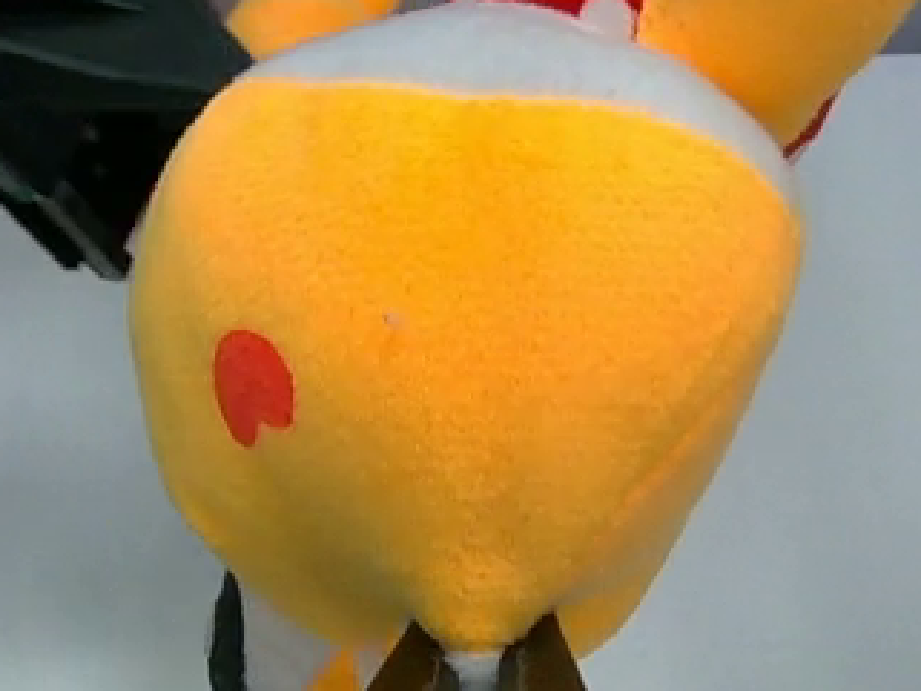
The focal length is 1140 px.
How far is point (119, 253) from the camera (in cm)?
32.9
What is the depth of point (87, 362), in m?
0.59
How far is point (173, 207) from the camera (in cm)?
13.9
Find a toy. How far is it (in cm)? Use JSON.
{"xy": [471, 250], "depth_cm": 12.5}
